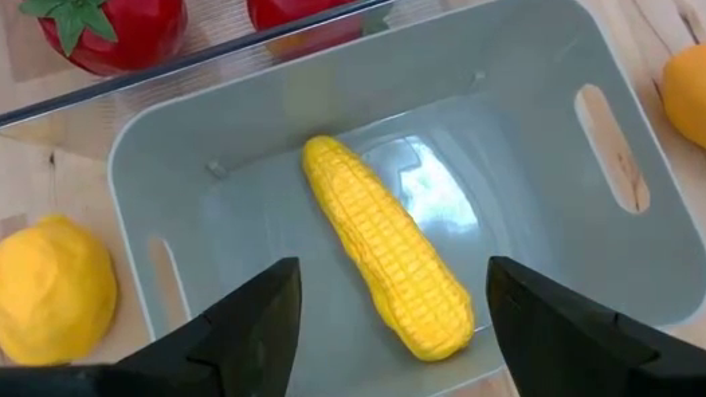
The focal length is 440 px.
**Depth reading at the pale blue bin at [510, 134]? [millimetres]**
237 millimetres

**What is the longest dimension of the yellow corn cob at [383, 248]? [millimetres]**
121 millimetres

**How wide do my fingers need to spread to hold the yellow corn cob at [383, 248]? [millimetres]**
33 millimetres

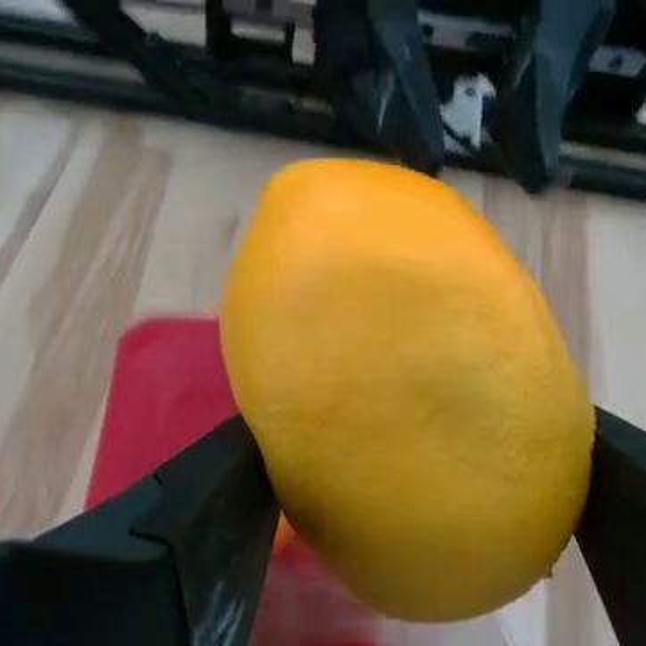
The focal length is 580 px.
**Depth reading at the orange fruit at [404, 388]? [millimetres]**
79 millimetres

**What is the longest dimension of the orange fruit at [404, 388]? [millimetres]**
75 millimetres

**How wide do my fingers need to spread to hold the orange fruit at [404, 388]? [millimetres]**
48 millimetres

